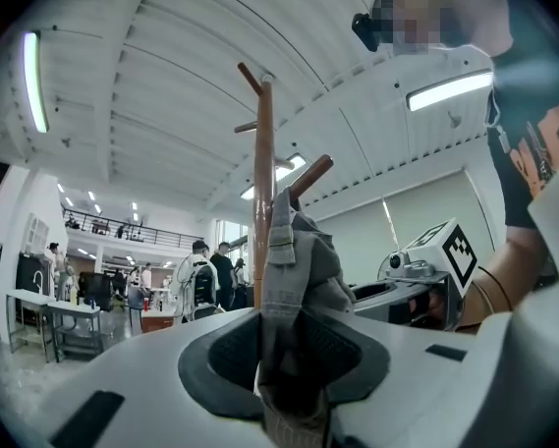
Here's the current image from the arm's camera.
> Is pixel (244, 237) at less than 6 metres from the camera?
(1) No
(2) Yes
2
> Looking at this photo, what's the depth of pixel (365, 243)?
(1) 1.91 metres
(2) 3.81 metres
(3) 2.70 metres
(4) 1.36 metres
3
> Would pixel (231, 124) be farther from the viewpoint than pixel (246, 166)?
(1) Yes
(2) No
2
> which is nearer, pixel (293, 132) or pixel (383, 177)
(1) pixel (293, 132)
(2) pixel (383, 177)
1
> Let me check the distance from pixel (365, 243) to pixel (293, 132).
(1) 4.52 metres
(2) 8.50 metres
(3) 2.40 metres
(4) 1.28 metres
3
